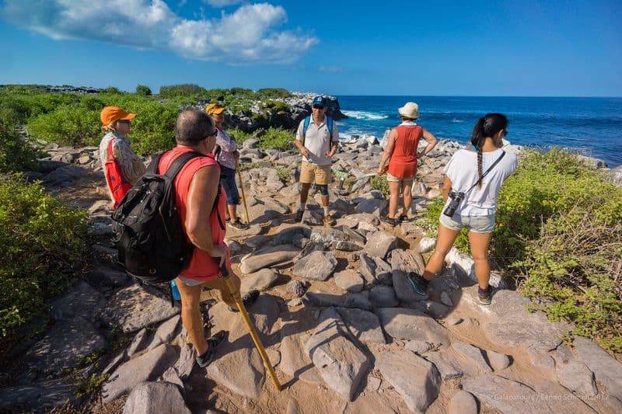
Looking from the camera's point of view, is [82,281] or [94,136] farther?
[94,136]

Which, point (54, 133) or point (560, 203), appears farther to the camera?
point (54, 133)

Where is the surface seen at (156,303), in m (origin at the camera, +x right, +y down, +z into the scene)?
(-1.77, 1.11, 3.29)

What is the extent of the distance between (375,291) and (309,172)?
2503mm

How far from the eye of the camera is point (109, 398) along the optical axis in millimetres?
2422

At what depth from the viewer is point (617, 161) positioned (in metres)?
17.0

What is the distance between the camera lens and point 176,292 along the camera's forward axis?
2.75m

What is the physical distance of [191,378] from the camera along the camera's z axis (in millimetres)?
2629

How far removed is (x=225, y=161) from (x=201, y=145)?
273cm

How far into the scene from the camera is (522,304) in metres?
3.37

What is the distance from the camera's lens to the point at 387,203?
631cm

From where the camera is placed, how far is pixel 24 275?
3.03 m

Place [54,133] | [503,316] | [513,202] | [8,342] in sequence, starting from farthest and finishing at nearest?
[54,133] > [513,202] > [503,316] > [8,342]

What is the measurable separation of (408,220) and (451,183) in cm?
245

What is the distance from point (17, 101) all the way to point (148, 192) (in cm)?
2272

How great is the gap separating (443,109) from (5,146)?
74586 mm

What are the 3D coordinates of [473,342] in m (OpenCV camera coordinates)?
(1.78, 1.48, 3.13)

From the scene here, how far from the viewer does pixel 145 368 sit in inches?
104

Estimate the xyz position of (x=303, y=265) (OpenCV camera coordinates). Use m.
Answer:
(-0.10, 0.82, 4.05)

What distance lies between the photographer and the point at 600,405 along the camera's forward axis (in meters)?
2.47

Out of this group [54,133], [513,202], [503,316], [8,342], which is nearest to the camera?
[8,342]

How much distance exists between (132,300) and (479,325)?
13.2 ft
